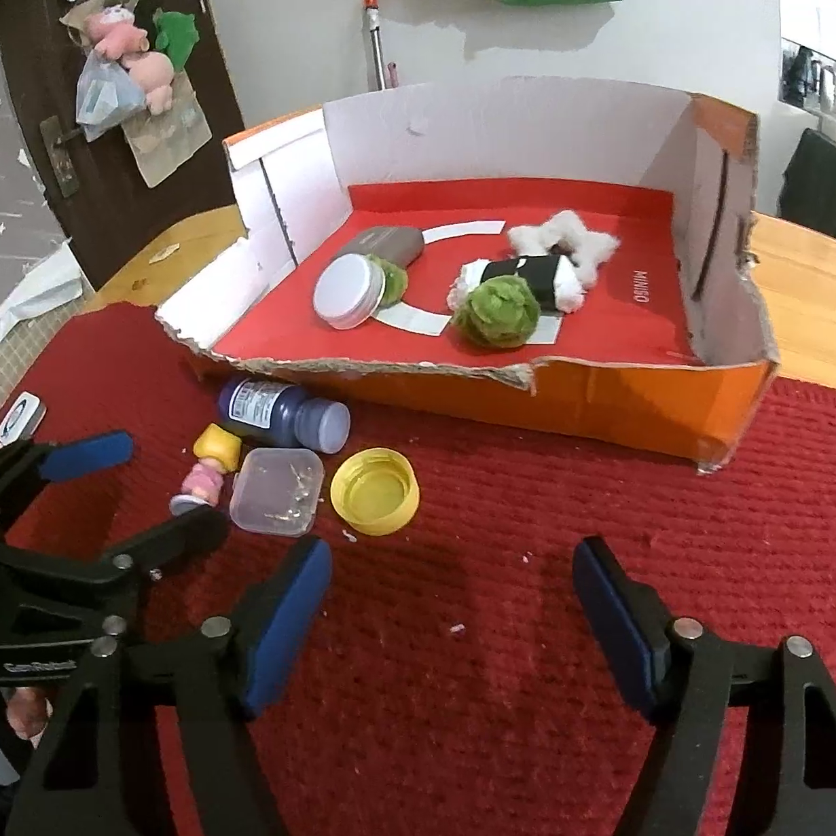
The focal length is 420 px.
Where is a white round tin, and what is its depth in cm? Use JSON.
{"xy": [348, 291], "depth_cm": 19.6}
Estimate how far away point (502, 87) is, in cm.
21.1
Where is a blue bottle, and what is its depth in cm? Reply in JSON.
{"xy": [280, 413], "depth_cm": 15.4}
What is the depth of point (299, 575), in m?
0.09
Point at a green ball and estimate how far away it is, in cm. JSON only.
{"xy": [500, 311], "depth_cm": 16.3}
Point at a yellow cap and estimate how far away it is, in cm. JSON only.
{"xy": [375, 493], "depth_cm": 14.7}
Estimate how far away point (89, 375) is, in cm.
26.2
